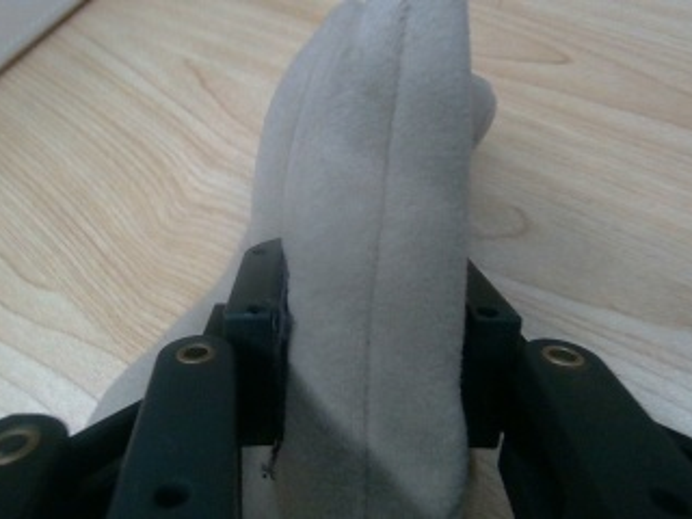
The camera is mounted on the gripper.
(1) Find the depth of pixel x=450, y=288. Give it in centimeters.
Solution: 6.8 centimeters
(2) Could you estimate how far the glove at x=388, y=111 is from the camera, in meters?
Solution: 0.066 meters
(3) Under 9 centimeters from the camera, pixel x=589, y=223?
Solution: no
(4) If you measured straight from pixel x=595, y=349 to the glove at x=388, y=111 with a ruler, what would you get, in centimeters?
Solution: 8.4 centimeters
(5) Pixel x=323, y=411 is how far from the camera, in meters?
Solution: 0.073 meters
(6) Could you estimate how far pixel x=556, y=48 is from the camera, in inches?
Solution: 6.4 inches
